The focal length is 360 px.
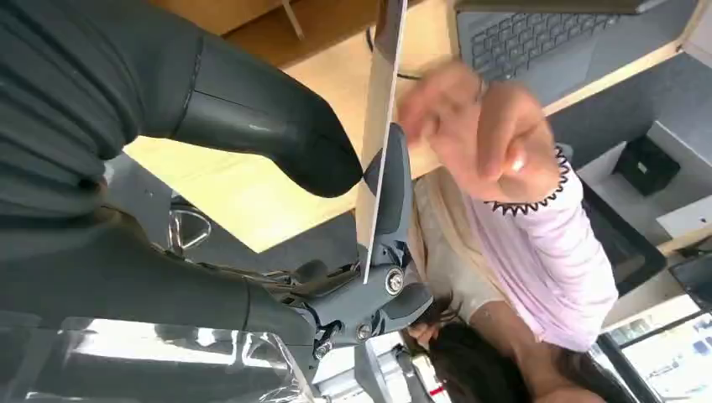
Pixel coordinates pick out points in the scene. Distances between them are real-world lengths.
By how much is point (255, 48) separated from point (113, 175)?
125.6 cm

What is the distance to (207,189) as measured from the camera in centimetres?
48.4

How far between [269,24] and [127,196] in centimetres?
115.6

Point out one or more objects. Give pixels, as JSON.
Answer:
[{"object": "card", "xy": [379, 117]}]

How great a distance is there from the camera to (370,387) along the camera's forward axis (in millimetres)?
3354

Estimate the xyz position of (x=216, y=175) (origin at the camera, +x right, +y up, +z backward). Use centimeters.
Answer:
(-18.2, 3.7, -47.0)

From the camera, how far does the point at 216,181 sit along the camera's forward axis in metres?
0.479

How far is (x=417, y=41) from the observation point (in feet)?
1.375

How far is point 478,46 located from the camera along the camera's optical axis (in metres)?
0.433

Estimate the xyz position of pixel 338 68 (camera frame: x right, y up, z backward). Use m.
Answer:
(-0.020, 0.154, -0.411)

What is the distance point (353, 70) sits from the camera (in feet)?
1.377

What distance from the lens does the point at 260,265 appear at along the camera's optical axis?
219.9cm

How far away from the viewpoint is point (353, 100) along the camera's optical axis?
45.5 cm
